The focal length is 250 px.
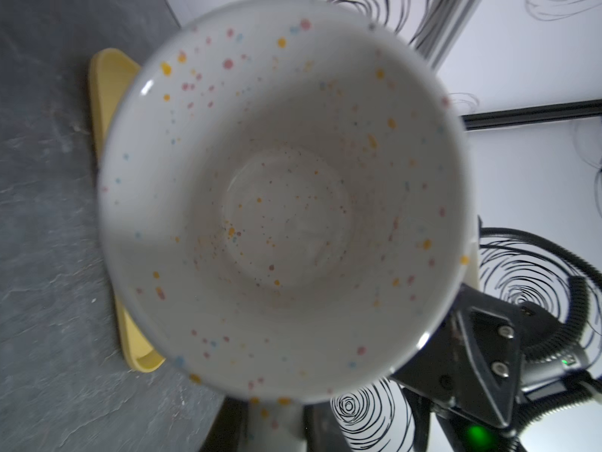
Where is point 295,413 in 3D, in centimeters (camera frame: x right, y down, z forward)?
(-0.2, 4.6, 6.7)

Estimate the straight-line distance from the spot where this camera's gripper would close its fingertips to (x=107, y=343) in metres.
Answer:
0.179

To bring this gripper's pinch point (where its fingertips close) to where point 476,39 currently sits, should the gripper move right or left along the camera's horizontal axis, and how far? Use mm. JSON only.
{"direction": "right", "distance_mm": 323}

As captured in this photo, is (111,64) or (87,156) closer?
(87,156)

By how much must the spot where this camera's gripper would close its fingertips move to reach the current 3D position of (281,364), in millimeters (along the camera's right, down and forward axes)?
(5, -18, -25)

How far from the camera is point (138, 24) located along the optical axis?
257mm

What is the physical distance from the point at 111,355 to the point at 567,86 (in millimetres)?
989

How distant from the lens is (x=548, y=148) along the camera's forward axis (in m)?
0.733

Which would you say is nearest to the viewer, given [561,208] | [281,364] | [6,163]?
[281,364]

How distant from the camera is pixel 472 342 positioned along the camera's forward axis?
0.464 feet

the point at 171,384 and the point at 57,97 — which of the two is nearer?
the point at 57,97

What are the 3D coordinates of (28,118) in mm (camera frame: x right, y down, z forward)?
(-170, -62, 141)

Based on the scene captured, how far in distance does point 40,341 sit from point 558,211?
0.989 metres

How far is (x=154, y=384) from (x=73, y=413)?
92 mm

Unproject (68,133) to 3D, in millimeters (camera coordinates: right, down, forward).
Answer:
(-168, -63, 167)

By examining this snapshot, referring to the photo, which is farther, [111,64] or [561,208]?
[561,208]

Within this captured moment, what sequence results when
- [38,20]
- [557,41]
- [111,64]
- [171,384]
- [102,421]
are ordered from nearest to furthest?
[38,20] < [102,421] < [111,64] < [171,384] < [557,41]

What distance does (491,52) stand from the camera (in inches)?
20.97

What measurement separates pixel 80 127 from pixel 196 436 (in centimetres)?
36.6

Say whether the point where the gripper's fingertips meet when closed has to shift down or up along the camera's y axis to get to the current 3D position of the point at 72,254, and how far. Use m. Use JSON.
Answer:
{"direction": "up", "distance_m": 0.034}

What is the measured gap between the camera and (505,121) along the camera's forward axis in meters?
0.728

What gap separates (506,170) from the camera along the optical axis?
0.729 metres

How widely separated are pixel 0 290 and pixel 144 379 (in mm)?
152

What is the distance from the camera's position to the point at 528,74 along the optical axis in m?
0.607

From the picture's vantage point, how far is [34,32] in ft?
0.486

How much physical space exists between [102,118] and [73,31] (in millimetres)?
63

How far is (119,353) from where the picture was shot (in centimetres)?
19.9
